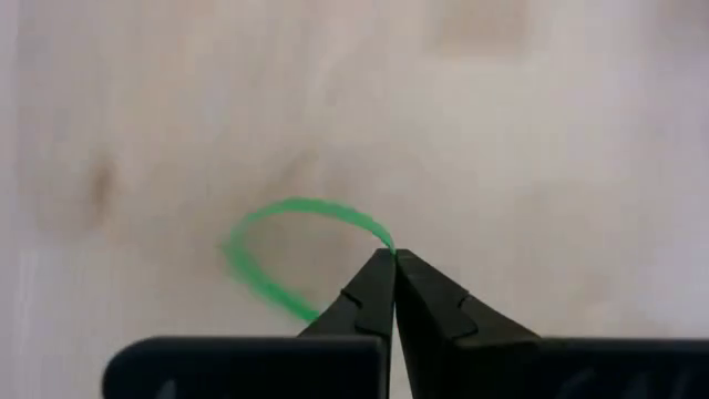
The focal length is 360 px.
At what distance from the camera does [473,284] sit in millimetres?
150

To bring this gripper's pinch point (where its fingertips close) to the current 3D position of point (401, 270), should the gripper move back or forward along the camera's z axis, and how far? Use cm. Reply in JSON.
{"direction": "back", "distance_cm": 2.1}

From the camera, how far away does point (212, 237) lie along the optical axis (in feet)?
0.428

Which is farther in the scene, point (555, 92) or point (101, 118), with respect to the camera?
point (555, 92)

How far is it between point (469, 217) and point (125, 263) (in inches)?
5.14

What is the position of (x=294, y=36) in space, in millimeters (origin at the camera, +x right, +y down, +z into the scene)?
(-23, -62, 132)

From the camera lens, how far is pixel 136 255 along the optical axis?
4.97 inches

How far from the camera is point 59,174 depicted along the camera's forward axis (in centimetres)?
12.1

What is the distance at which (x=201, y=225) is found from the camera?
0.425 feet

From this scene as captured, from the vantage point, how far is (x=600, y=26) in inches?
6.08

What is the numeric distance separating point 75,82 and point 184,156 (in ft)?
0.139

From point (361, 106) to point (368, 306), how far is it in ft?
0.294

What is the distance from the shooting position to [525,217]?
0.152 m

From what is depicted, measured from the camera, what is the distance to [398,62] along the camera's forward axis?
0.139 m

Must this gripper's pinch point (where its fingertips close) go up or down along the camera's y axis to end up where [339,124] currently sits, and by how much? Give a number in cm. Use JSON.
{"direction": "up", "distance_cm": 4.8}

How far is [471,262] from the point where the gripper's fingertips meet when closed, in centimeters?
5.5

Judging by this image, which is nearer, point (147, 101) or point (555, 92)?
point (147, 101)

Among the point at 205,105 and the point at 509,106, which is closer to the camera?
the point at 205,105

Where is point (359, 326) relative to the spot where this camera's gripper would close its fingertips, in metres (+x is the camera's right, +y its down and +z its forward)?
(-0.010, 0.003, -0.048)

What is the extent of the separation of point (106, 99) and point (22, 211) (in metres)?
0.047

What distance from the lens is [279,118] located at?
13.3 centimetres

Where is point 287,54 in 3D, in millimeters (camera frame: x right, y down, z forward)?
(-26, -55, 132)

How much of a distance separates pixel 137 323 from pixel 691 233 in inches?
9.51

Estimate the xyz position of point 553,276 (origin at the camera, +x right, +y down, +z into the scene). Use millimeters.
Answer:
(86, 32, 156)

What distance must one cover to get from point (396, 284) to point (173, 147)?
9.4 cm
